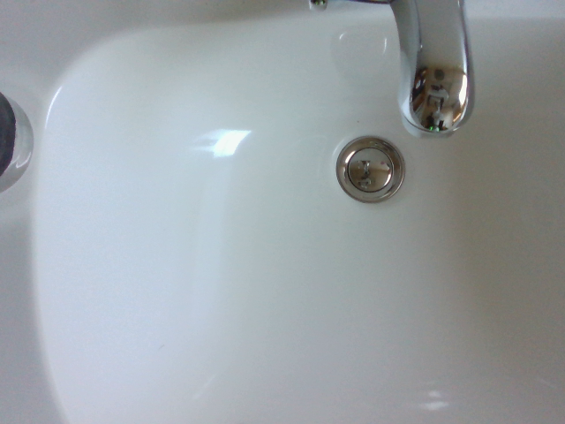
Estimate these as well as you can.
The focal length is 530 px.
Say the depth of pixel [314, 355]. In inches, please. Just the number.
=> 12.6
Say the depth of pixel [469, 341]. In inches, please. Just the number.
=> 12.5
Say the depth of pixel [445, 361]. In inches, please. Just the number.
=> 12.5
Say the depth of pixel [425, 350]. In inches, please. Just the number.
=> 12.6
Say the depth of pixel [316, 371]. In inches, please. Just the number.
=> 12.6
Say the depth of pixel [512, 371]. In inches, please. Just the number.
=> 12.5
